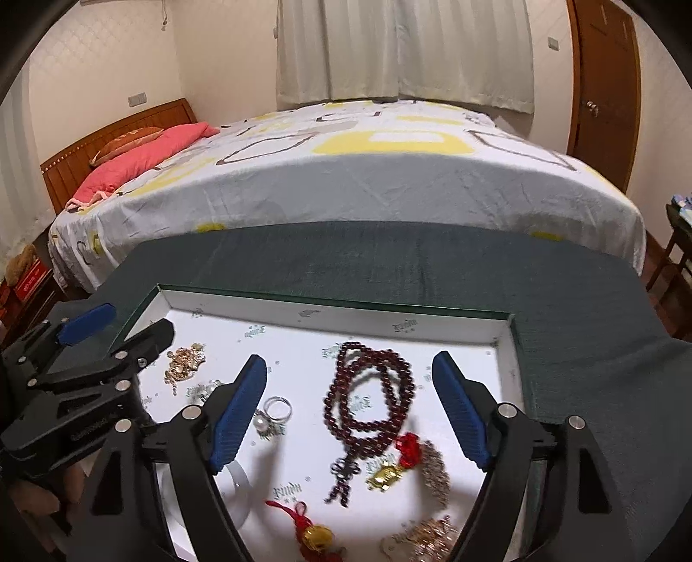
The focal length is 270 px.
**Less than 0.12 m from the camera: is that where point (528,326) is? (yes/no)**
No

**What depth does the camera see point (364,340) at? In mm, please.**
Around 198 mm

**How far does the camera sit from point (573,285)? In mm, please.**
Around 227 mm

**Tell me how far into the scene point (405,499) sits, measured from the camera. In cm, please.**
Around 11.3 cm

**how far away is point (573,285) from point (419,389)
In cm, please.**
Around 23.4 cm

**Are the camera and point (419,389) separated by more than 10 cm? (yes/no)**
Yes

